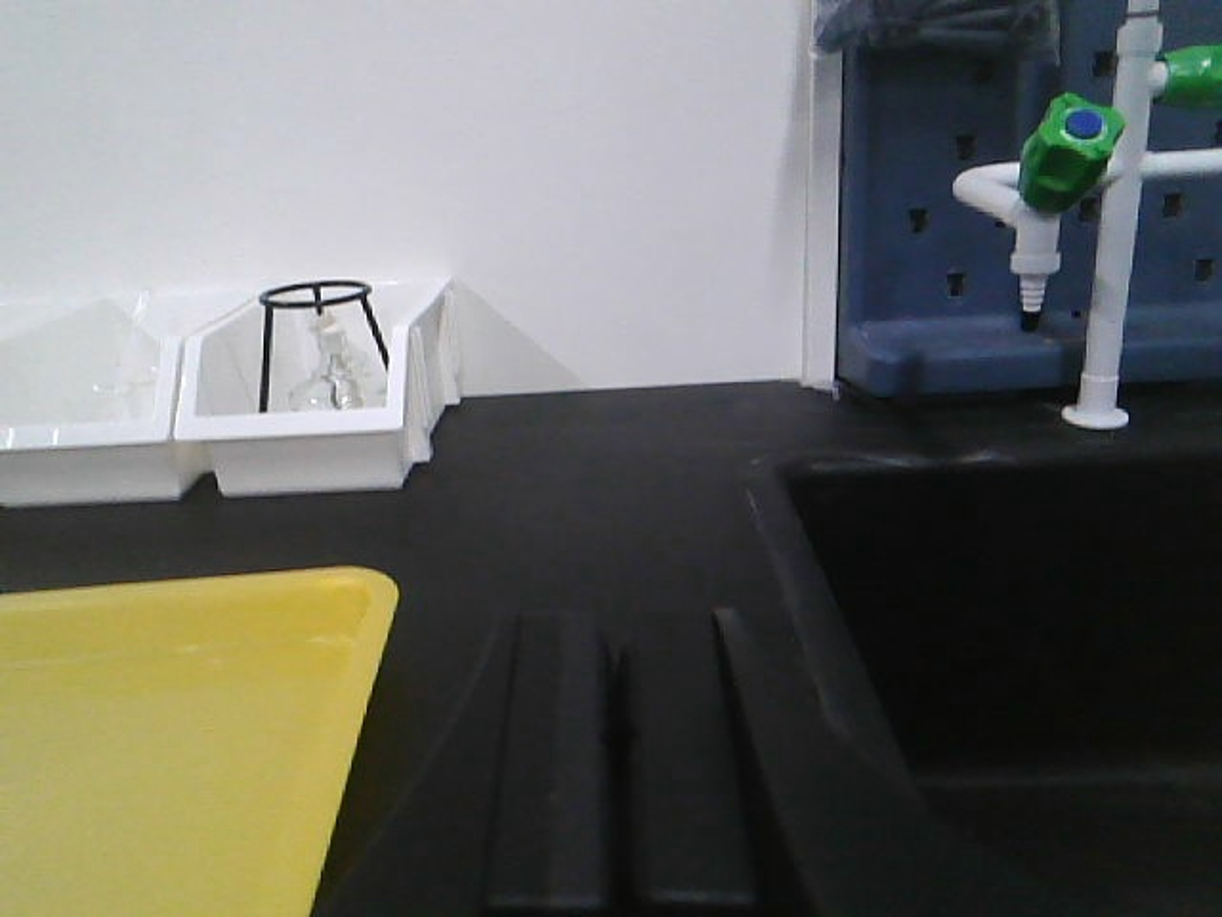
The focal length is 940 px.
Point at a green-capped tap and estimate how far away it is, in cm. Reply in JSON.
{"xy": [1068, 155], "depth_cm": 50.8}
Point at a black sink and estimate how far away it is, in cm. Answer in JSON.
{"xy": [1032, 612], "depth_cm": 69.9}
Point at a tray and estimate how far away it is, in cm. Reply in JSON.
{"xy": [174, 726], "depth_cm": 41.1}
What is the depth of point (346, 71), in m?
0.772
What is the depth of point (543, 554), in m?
0.540
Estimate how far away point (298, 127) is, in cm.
78.7
